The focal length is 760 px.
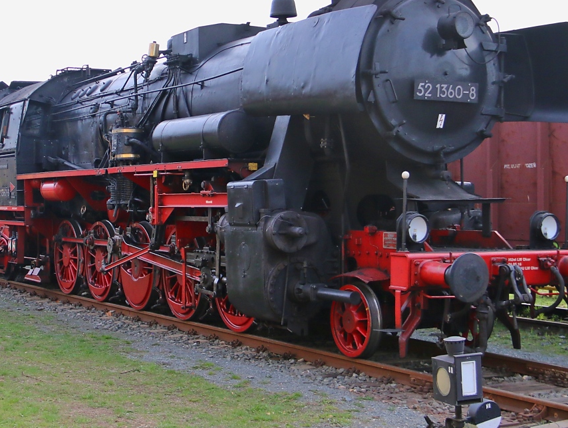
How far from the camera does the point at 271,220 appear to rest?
7.52 m

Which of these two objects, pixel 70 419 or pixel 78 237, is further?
pixel 78 237

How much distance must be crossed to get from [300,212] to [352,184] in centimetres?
69

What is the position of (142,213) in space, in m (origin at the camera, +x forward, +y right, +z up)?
(11.07, -2.06, 0.02)

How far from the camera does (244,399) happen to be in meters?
6.29

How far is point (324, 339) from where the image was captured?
887cm

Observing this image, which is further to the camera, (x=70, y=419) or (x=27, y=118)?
(x=27, y=118)

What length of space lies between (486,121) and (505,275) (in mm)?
1793

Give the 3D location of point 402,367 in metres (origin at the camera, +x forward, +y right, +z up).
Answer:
(7.43, 1.15, -1.48)

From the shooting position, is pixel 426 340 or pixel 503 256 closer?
pixel 503 256

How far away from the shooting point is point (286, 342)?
8.49 m

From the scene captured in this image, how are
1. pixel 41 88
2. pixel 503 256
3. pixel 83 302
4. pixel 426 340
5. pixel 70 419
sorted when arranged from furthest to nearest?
pixel 41 88 > pixel 83 302 > pixel 426 340 > pixel 503 256 > pixel 70 419

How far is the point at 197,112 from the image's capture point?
9753 millimetres

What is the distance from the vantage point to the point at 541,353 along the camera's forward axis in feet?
28.0

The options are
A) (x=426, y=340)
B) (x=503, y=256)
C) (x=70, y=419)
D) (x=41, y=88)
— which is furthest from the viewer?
(x=41, y=88)

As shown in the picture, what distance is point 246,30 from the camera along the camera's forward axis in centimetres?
1045

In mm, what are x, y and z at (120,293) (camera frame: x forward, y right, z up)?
(11936, -2562, -1239)

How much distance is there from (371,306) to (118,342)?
132 inches

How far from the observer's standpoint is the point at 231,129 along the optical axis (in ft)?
27.5

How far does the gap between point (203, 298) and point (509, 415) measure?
4.72 metres

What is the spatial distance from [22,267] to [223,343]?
318 inches

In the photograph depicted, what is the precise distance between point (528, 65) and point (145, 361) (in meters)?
5.20

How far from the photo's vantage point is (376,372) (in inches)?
279
